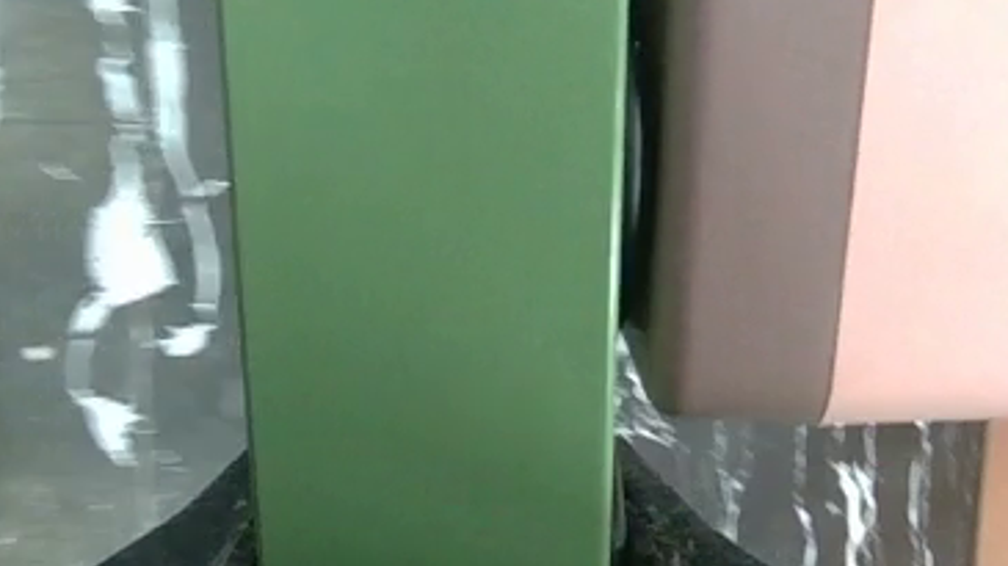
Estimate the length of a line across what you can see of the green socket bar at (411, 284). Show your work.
Actual size ≈ 2.7 cm
Edge pixels: (241, 284), (614, 284)
Size in pixels = 614 - 241 = 373 px
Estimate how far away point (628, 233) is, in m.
0.099
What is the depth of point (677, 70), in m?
0.092
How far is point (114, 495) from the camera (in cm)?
20.6
